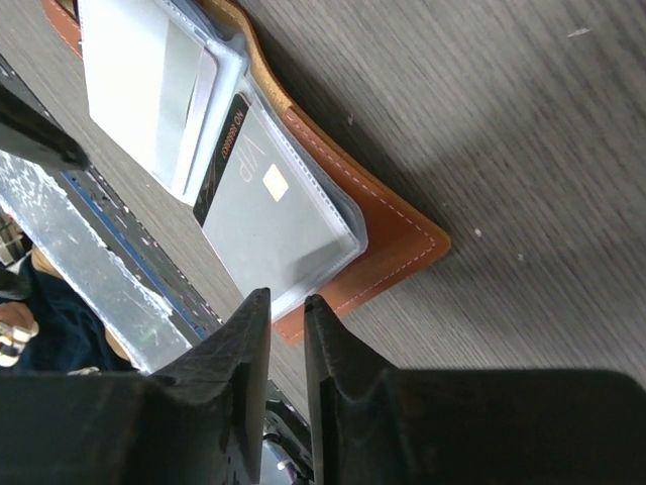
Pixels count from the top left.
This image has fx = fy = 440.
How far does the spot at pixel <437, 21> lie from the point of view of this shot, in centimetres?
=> 9 cm.
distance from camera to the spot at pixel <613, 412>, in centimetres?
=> 3 cm.
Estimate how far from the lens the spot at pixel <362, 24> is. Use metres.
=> 0.10 m.
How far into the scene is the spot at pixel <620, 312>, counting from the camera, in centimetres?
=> 10 cm.
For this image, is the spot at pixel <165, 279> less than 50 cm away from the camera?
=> Yes.
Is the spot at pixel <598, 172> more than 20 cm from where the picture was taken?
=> No.
